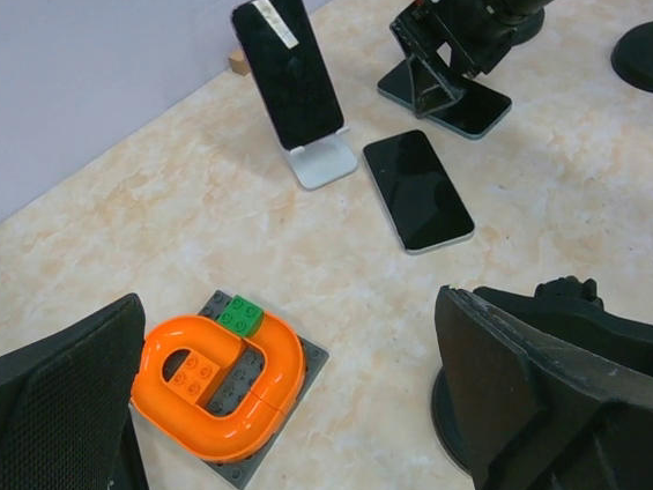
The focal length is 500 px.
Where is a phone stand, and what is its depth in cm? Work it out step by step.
Position in the image: (323, 162)
Opposite edges: (294, 171), (347, 146)
Apparent span = sqrt((347 - 294)**2 + (171 - 146)**2) = 59 px
Actual span ~ 6.6 cm
Distance = focal length * actual span / apparent span = 500 * 6.6 / 59 = 55.9 cm
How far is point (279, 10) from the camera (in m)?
0.471
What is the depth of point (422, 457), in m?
0.374
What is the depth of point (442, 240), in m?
0.467
